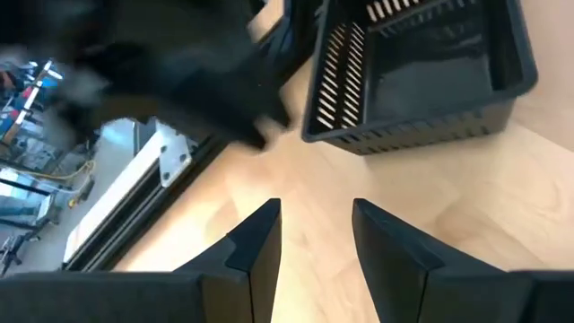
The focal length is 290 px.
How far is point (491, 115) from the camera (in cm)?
13.5
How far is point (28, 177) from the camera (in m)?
3.770
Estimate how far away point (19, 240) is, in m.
3.601
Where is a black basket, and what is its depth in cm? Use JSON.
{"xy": [423, 72], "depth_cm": 20.4}
